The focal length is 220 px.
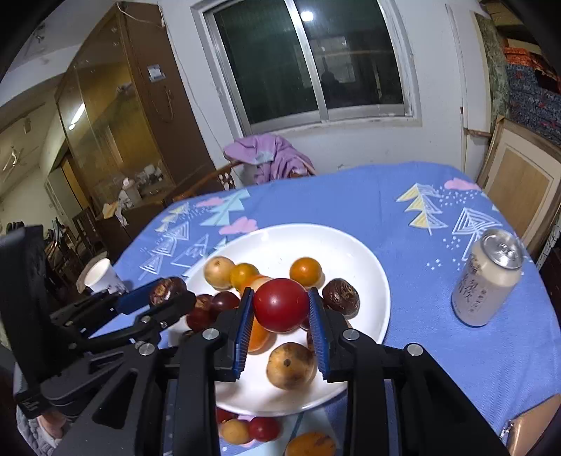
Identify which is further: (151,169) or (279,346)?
(151,169)

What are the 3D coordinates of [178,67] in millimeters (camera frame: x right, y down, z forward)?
(-679, -1130, 962)

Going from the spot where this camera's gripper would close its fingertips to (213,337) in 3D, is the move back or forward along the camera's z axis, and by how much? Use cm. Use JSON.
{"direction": "back", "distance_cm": 5.5}

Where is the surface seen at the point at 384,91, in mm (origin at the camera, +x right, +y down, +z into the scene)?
(612, -880, 957)

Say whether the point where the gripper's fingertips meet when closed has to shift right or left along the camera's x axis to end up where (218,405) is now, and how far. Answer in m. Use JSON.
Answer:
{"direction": "left", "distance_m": 0.056}

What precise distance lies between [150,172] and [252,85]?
1017 millimetres

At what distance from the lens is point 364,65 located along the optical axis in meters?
0.889

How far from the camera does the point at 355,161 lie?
3.854ft

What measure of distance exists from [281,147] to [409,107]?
0.833 metres

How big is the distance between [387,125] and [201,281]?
122.1cm

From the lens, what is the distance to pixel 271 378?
15.7 centimetres

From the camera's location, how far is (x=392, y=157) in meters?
1.093

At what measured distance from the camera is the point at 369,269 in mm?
227

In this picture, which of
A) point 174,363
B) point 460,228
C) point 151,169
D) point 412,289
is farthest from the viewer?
point 151,169

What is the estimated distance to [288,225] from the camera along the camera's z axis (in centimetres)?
32.1

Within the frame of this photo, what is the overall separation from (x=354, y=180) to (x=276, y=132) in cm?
102.3

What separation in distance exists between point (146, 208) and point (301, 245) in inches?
43.97

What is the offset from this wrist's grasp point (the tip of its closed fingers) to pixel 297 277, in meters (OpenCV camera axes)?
(0.016, 0.007, 0.112)

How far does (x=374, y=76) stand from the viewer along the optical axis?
0.917 meters

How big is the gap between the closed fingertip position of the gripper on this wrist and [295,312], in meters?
0.024

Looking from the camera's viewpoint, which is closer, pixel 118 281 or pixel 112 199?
pixel 118 281

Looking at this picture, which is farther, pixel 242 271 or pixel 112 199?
pixel 112 199

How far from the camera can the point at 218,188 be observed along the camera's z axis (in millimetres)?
1280

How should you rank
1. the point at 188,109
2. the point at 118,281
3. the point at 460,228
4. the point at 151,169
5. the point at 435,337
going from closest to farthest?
the point at 435,337, the point at 460,228, the point at 118,281, the point at 188,109, the point at 151,169

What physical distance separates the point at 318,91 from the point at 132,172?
1.408 meters

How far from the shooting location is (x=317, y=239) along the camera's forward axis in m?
0.296

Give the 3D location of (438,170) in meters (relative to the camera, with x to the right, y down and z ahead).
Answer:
(0.349, -0.154, 0.370)
